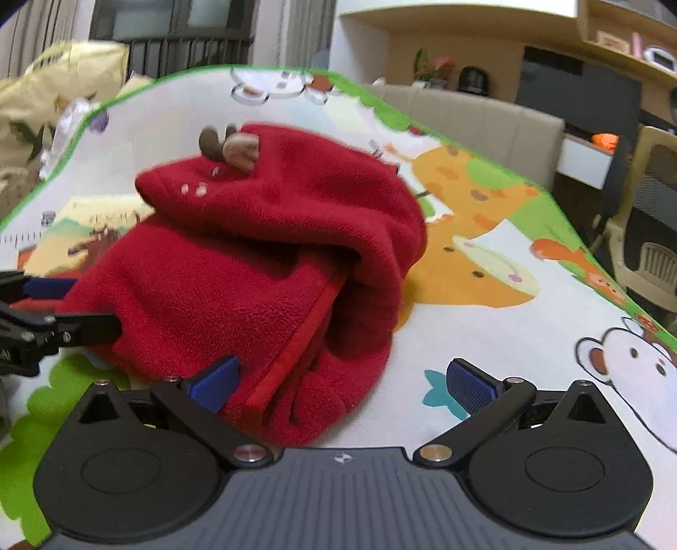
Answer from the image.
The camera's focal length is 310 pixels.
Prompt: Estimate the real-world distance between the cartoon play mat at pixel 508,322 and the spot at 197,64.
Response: Roughly 260.1cm in a straight line.

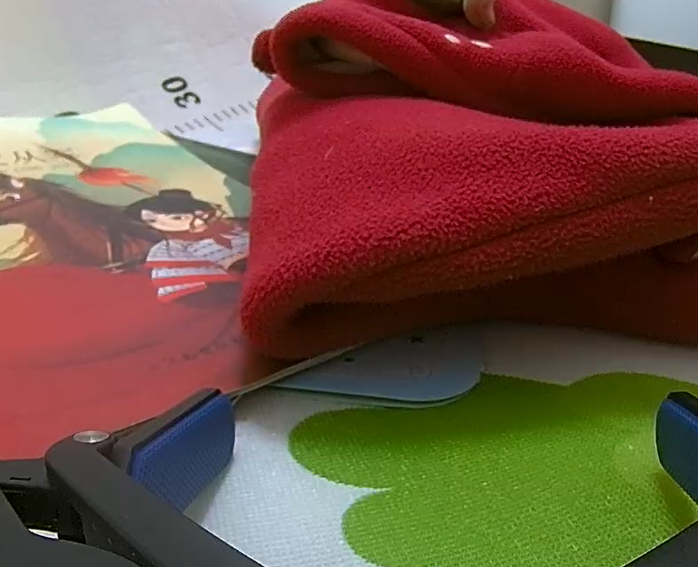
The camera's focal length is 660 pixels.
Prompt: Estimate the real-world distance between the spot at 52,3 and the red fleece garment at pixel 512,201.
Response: Roughly 40.3cm in a straight line.

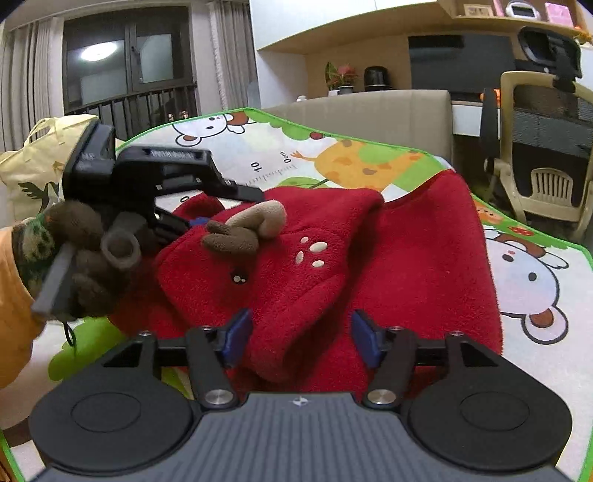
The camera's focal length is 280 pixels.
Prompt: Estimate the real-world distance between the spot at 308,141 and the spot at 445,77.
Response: Roughly 121.2cm in a straight line.

